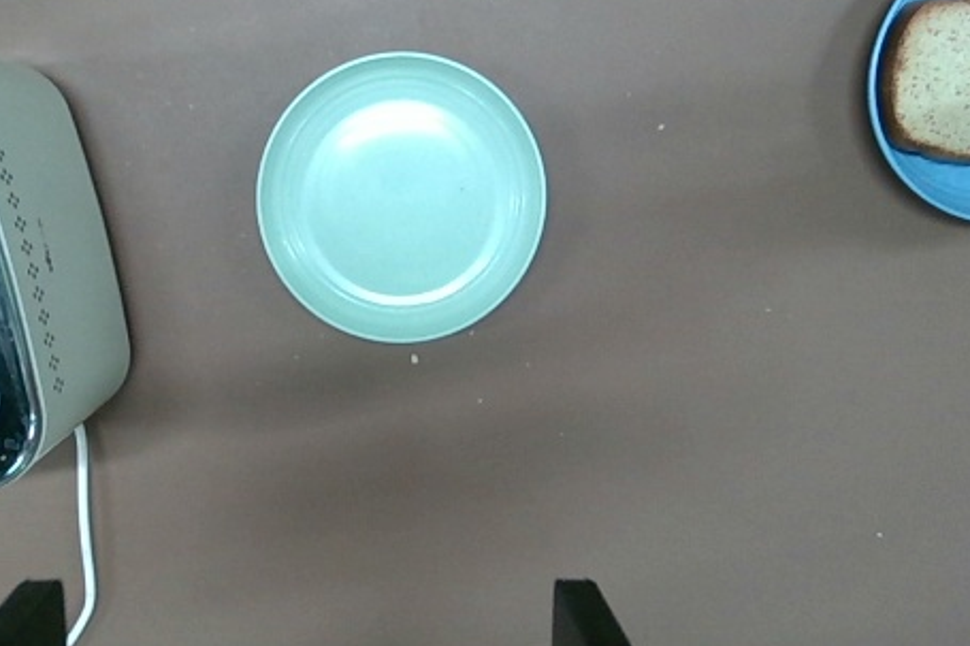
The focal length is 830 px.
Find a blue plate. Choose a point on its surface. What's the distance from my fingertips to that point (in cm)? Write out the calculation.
Where the fingertips would meet: at (313, 596), depth ≈ 16.4 cm
Blue plate: at (403, 184), depth ≈ 58.3 cm
Ahead = object depth − fingertip depth = 58.3 − 16.4 = 41.9 cm
Right of the fingertips ≈ 3.8 cm
Down from the fingertips ≈ -13.2 cm
Straight-line distance = √(ahead² + right² + down²) = √(41.9² + 3.8² + (-13.2)²) = 44.1 cm
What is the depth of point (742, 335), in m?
0.600
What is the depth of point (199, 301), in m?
0.607
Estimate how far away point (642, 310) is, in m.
0.600
